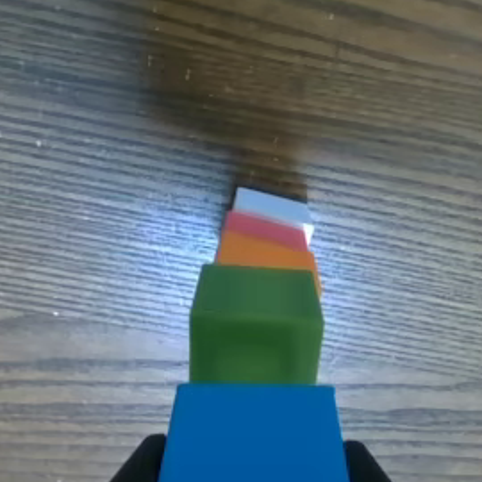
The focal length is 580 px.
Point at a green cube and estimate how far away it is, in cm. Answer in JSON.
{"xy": [252, 356], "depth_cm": 12.2}
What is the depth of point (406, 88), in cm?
19.2
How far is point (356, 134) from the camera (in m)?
0.198
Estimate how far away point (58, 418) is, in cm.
24.6
